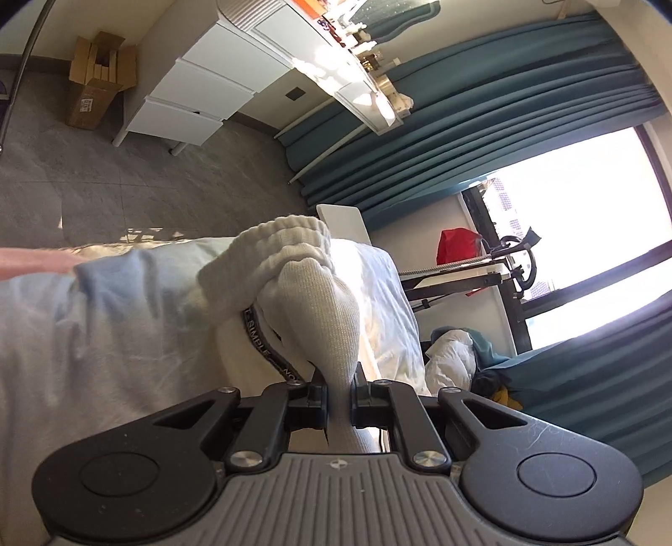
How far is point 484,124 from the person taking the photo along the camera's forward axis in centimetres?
137.8

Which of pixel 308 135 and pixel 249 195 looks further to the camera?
pixel 308 135

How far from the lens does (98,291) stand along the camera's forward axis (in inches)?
7.06

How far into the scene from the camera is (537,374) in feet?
4.481

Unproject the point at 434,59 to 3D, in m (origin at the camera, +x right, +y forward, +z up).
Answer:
(0.546, 1.379, 1.349)

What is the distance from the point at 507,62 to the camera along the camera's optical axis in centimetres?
121.3

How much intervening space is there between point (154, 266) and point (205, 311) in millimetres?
62

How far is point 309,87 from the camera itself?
147.7 centimetres

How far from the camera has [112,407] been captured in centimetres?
15.9

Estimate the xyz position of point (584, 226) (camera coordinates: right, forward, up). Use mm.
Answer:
(1418, 1379, 387)

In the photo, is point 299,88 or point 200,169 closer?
point 200,169

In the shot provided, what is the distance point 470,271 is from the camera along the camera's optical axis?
3.648 ft

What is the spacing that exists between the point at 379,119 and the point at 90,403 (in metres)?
1.565

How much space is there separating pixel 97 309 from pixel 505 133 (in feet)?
5.789

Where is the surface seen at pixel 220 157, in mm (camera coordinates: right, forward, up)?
(-579, 1339, 656)

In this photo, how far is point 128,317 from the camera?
0.193m

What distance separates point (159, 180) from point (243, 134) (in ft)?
2.435

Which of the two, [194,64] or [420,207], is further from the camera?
[420,207]

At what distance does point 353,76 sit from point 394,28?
1.574 ft

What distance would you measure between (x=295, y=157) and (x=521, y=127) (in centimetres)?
134.6

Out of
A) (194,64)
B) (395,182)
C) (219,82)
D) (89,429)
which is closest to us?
(89,429)

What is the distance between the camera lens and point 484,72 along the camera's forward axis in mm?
1289

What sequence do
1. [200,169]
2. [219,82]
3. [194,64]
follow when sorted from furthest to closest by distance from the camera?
1. [200,169]
2. [219,82]
3. [194,64]
